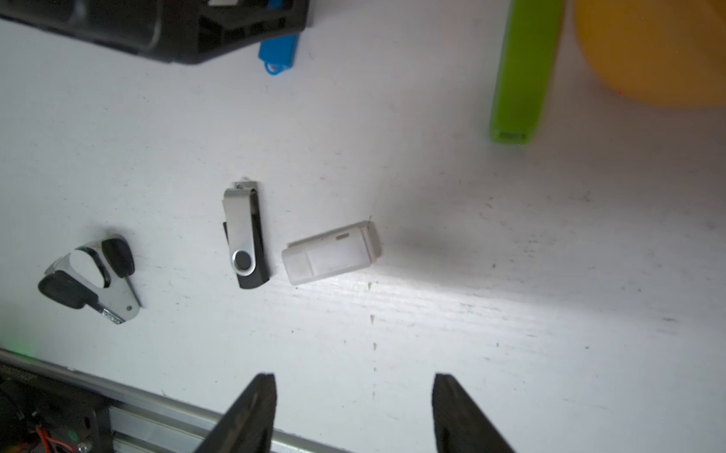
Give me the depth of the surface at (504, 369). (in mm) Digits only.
161
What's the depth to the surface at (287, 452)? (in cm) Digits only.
19.6
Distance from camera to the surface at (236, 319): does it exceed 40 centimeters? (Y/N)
N.
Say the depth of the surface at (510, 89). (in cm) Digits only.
12.6
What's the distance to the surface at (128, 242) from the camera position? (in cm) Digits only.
18.8
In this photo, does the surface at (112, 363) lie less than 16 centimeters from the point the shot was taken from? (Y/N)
N.
